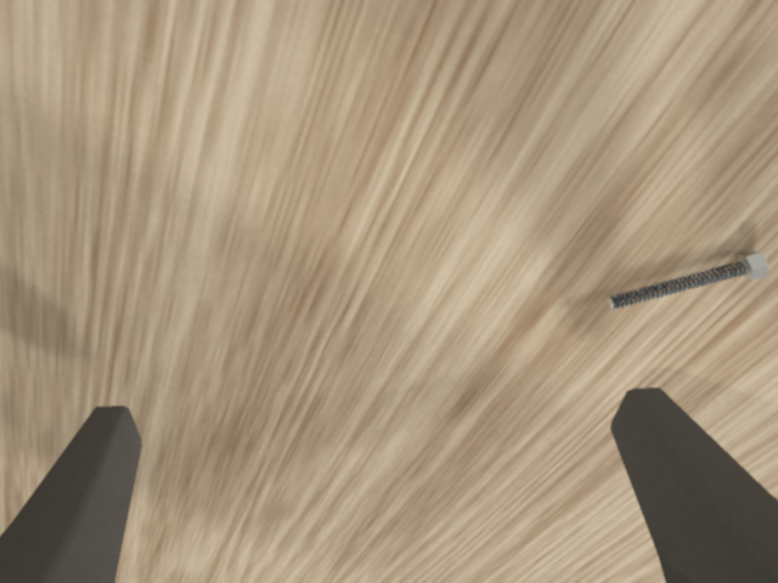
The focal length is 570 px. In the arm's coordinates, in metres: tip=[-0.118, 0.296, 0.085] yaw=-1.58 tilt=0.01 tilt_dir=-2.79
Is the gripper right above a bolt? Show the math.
Bolt: at (744, 266)
Going straight down, the gripper lands at: (373, 372)
Offset right in the picture ≈ 0.068 m
Offset up in the picture ≈ 0.031 m
Picture right, in the arm's axes = (cos(yaw), sin(yaw)) = (cos(-1.58), sin(-1.58)) = (-0.009, -1.000)
Picture up, in the arm's axes = (-sin(yaw), cos(yaw)) = (1.000, -0.009)
Move = offset right × picture right + offset up × picture up = 0.068 × (-0.009, -1.000) + 0.031 × (1.000, -0.009) = (0.030, -0.068) m
New position = tip + move = (-0.118, 0.296) + (0.030, -0.068) = (-0.088, 0.228) m
Length of the move = √(0.030² + (-0.068)²) = 0.074 m
Lined up (within 0.02 m)? 0.074 ≥ 0.02, so no
